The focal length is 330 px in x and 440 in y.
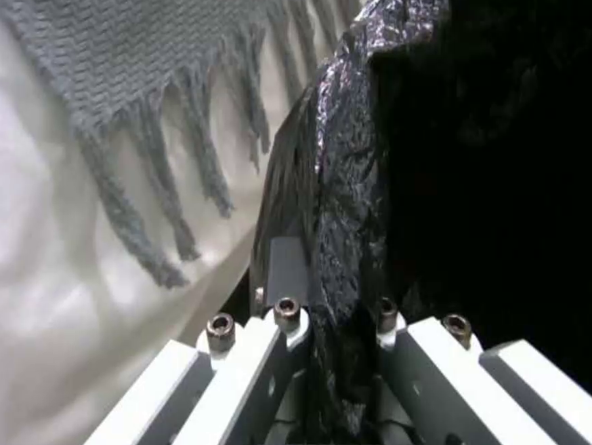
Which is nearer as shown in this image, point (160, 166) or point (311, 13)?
point (160, 166)

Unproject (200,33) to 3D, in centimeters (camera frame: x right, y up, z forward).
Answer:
(-8.2, 12.2, 28.4)

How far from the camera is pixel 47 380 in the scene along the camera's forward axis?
0.195m

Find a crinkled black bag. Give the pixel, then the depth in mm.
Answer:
(345, 182), 106 mm

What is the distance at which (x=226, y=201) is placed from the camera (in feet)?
0.953

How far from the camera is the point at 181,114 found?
0.264 meters

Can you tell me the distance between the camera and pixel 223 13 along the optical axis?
11.99 inches

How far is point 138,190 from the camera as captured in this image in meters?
0.234

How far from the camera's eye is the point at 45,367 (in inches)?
7.63

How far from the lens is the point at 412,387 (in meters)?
0.086

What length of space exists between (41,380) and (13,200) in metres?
0.081

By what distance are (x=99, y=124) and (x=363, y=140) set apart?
18.8cm

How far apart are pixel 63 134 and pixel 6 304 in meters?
0.081

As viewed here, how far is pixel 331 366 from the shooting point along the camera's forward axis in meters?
0.096

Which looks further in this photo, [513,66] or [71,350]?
[71,350]

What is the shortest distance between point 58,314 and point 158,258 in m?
0.067

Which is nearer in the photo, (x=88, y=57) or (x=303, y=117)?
(x=303, y=117)

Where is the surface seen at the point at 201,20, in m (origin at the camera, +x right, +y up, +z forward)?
(-0.082, 0.131, 0.285)
